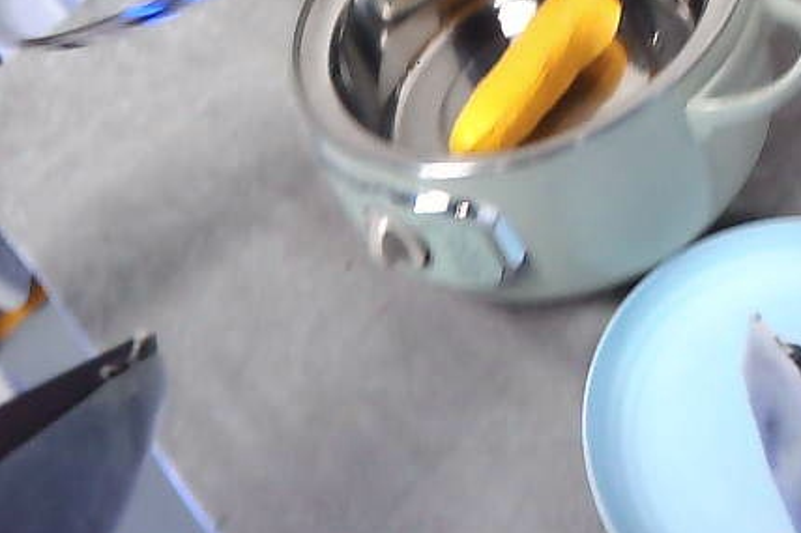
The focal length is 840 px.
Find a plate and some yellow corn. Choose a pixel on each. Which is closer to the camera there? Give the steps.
Plate: at (697, 417), depth ≈ 40.1 cm
Yellow corn: at (539, 62), depth ≈ 45.8 cm
Comparison: 40.1 < 45.8
Answer: plate
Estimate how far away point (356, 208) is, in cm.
42.5
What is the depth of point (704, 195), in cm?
40.9
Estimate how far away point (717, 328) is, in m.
0.422
